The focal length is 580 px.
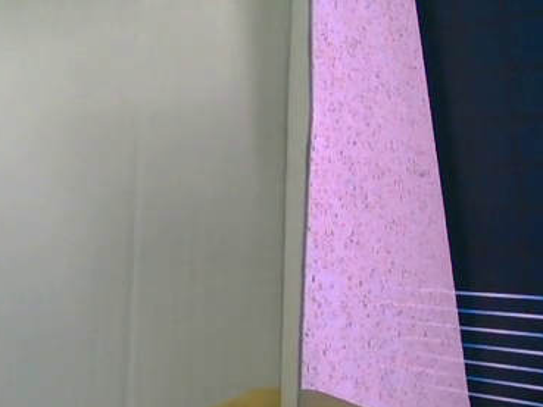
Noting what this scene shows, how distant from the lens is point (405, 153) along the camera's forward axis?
1.336ft

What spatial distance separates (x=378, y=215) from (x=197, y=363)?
0.26 metres

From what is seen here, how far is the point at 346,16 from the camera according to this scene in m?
0.34

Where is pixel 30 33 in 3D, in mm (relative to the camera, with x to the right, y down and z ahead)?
(-61, -43, 145)

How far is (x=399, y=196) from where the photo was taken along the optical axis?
1.309ft

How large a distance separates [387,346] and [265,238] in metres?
0.28

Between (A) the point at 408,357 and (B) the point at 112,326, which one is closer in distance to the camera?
(B) the point at 112,326

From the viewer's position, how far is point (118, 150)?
0.14m

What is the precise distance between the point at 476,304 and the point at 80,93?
45.7cm

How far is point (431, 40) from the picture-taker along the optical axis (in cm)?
45.1

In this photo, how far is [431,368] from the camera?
448 mm

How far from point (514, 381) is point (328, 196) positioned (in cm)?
32.5

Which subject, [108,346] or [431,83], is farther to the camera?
[431,83]

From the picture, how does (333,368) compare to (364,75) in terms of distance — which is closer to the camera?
(333,368)

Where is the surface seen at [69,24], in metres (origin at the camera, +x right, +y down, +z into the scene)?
(-0.050, -0.044, 0.143)

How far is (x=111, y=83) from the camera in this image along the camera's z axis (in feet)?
0.45

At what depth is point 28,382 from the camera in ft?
0.45

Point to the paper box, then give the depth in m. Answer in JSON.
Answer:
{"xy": [84, 228], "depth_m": 0.137}
